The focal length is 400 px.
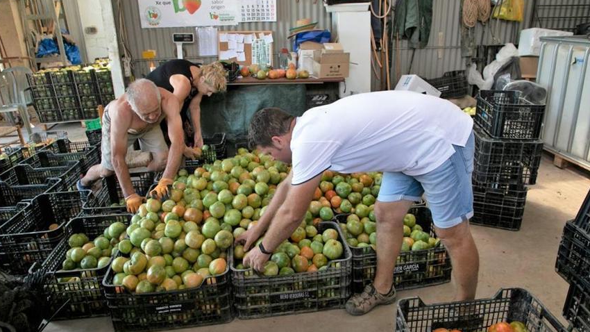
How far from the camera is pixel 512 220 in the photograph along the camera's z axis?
364 cm

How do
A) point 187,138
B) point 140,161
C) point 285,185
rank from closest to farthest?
point 285,185, point 140,161, point 187,138

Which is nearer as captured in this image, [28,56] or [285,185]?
[285,185]

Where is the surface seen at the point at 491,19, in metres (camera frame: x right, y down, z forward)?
(3.58, -2.68, 7.31)

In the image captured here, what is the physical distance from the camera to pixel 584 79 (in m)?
4.56

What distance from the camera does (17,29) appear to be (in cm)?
932

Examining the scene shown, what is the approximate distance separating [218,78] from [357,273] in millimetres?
2869

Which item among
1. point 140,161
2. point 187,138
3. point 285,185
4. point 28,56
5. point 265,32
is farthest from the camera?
point 28,56

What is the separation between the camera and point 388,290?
9.00 ft

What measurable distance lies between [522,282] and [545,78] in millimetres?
3434

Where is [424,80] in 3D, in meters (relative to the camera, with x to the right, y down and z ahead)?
(2.25, -1.49, 6.96)

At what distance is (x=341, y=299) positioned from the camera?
9.03ft

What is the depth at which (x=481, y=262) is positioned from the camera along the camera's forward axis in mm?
3206

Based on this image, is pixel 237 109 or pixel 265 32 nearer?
pixel 237 109

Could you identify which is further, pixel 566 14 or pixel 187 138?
pixel 566 14

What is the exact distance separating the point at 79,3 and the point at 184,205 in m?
10.7

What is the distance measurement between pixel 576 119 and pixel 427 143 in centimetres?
377

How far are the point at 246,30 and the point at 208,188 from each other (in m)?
4.54

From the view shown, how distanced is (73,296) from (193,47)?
17.5ft

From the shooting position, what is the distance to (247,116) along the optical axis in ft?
18.7

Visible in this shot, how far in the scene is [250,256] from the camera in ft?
7.98

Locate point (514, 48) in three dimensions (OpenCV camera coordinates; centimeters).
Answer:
(383, -204, 698)

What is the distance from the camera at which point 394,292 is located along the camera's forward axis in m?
2.79
